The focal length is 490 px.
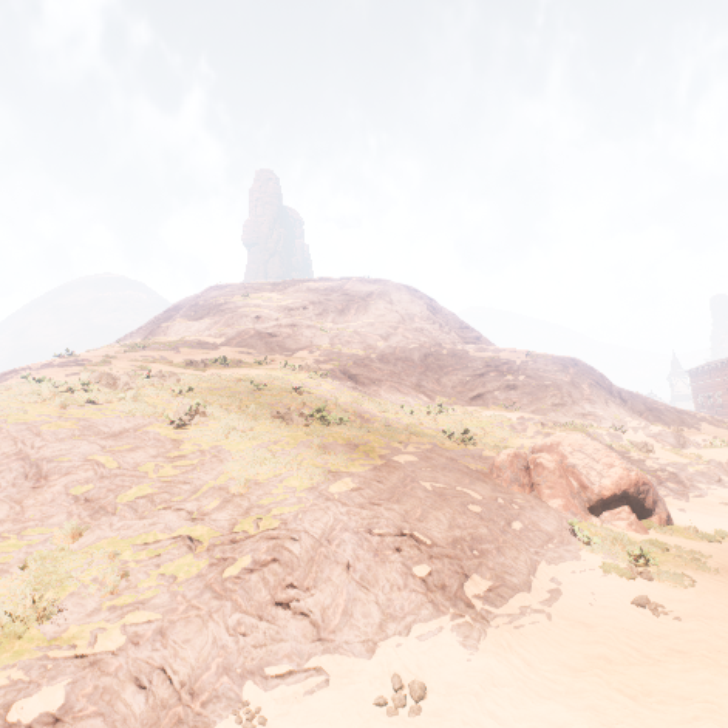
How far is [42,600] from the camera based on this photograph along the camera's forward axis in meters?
7.27

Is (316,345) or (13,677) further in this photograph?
(316,345)

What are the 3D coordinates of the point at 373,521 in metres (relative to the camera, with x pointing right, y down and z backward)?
(0.23, 3.27, -10.24)

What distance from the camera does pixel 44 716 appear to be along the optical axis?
5923mm

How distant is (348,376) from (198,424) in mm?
17156

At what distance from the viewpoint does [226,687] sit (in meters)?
6.93

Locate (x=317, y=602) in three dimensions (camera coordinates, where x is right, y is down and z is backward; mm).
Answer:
(-739, 3977, -8352)

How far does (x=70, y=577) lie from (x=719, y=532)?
53.0 feet

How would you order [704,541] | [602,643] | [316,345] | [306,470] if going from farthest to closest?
[316,345] → [704,541] → [306,470] → [602,643]

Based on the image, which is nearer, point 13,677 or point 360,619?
point 13,677

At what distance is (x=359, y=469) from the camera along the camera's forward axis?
12.3 metres

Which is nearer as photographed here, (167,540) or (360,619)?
(360,619)

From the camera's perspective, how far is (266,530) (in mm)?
9455

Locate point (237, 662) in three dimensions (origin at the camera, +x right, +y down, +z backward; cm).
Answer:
(-178, 428, -727)

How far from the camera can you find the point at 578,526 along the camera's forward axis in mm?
12943

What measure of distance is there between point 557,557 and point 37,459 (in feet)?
37.8

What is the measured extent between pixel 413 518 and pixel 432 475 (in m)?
2.52

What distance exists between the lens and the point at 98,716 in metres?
6.13

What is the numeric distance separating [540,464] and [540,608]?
628 centimetres

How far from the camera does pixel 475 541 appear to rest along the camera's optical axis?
34.9 feet

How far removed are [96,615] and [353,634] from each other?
3.78 meters

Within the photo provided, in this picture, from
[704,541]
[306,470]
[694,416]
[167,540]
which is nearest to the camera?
[167,540]

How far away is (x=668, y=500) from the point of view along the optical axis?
17.6m
